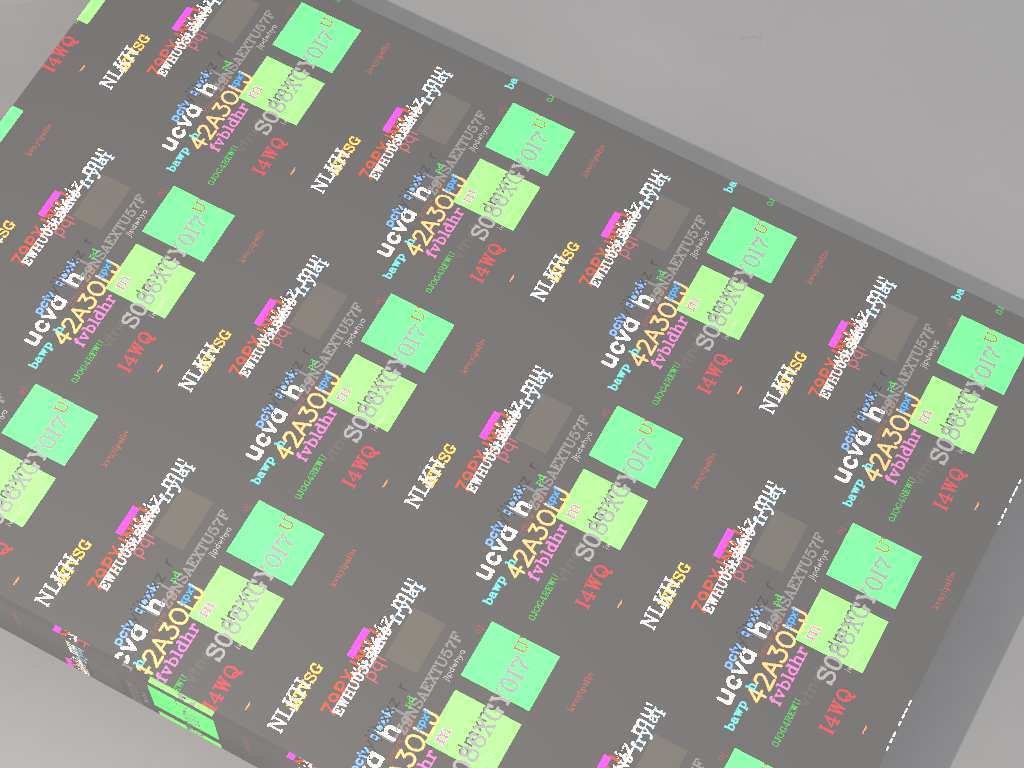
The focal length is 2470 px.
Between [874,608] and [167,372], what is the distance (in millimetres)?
165

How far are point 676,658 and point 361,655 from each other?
0.067 meters

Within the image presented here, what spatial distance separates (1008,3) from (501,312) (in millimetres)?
166

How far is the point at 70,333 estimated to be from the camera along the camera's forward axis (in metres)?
0.558

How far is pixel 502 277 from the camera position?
56.5 cm

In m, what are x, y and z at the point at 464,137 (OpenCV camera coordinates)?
(-0.011, -0.058, 0.581)

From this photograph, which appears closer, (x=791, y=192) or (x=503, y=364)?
(x=503, y=364)

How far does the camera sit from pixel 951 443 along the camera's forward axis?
549 millimetres

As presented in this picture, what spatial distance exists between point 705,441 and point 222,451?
0.351ft

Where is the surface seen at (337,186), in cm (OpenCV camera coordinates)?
(-4.1, -4.6, 57.5)

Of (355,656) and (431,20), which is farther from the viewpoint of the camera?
(431,20)

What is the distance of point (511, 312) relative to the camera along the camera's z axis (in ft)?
1.842

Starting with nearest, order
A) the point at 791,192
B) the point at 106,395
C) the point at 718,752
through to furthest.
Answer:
the point at 718,752 → the point at 106,395 → the point at 791,192

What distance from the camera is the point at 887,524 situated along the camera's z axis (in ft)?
1.774

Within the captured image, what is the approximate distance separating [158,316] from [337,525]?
66 mm

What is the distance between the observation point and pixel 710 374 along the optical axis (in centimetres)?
55.6

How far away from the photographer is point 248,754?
0.534 meters

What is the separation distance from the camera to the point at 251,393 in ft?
1.811

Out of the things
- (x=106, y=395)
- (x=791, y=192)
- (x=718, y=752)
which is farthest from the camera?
(x=791, y=192)

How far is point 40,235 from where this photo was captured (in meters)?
0.568

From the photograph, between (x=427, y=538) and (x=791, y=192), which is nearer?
(x=427, y=538)

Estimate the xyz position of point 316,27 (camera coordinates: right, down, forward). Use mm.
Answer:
(-47, -86, 594)

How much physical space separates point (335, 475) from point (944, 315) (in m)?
0.143
